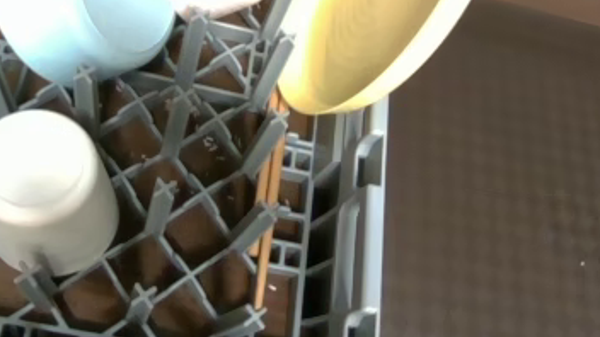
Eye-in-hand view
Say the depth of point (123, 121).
35.7 centimeters

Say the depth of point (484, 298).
40.2 centimeters

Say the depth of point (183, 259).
34.4 centimeters

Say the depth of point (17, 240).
23.9 centimeters

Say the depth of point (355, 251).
29.5 centimeters

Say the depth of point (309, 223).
36.6 centimeters

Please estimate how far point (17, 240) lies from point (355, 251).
16.7 centimeters

